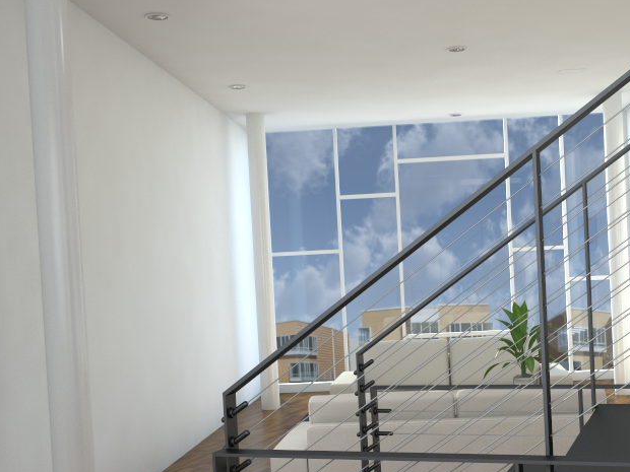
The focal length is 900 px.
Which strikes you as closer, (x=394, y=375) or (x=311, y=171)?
(x=394, y=375)

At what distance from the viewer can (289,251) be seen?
27.4 feet

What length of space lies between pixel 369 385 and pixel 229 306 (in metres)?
4.34

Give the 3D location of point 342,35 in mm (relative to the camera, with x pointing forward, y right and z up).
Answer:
(5069, 159, 1109)

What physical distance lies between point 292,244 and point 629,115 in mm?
3230

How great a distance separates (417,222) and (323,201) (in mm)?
883

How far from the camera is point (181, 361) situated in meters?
5.71

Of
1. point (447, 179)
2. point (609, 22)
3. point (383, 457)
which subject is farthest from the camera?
point (447, 179)

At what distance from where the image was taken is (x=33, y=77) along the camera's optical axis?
3.30m

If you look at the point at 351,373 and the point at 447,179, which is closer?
the point at 351,373

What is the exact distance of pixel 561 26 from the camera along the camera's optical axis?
5.04 meters

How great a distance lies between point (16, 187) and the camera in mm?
3626

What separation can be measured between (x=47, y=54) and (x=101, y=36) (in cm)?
145

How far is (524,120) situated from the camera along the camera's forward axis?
8.14 metres

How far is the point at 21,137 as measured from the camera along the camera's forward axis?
3.71m

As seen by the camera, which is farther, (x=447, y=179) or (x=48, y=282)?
(x=447, y=179)

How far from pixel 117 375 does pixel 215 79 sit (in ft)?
7.65

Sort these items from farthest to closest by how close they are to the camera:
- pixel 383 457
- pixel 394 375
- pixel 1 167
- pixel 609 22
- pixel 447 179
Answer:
pixel 447 179 → pixel 394 375 → pixel 609 22 → pixel 1 167 → pixel 383 457

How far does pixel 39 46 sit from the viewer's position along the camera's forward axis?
329 centimetres

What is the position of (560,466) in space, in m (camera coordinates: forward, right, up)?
(1.85, 0.52, -0.49)

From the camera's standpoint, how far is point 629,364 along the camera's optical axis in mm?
6937

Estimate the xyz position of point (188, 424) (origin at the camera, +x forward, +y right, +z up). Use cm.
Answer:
(577, -81, -121)

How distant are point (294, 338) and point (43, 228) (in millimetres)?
1586
